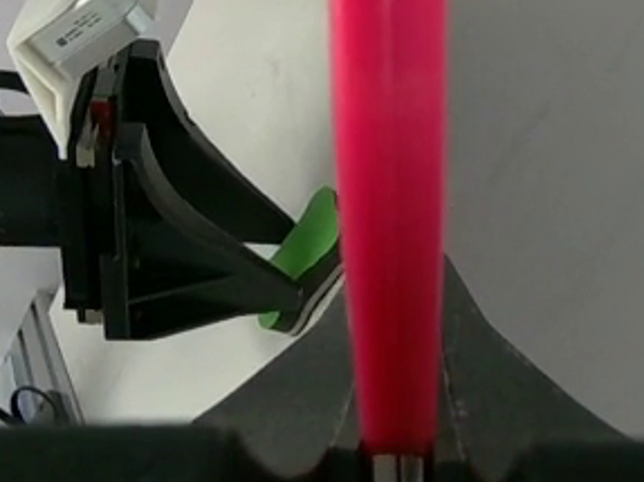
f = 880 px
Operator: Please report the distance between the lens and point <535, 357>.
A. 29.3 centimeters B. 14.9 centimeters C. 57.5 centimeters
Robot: A
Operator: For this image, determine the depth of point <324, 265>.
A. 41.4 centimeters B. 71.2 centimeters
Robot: A
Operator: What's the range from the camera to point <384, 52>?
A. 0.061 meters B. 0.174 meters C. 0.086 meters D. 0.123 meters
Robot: A
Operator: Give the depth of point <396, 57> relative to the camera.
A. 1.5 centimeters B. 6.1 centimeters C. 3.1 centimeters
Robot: B
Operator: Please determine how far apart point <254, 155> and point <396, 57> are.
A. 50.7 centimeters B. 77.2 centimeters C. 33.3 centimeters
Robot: A
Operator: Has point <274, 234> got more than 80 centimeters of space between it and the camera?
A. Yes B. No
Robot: B
